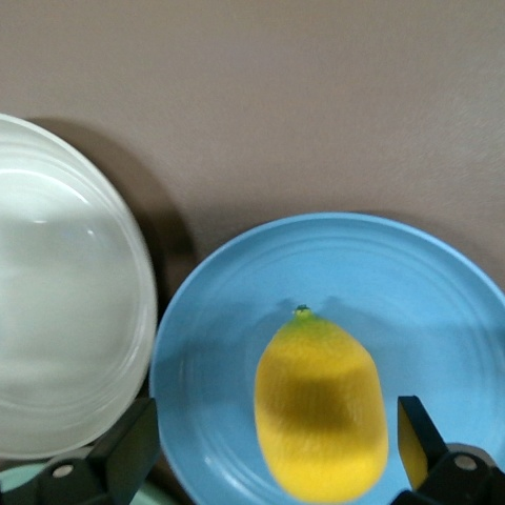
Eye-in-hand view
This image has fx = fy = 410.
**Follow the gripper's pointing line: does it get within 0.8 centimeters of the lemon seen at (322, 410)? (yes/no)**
No.

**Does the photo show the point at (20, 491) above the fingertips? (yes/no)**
No.

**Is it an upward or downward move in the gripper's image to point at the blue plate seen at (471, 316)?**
Up.

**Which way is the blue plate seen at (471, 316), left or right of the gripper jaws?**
Right.

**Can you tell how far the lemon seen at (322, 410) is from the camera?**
16.7 centimeters.

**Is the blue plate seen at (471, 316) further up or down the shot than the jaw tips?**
Up.

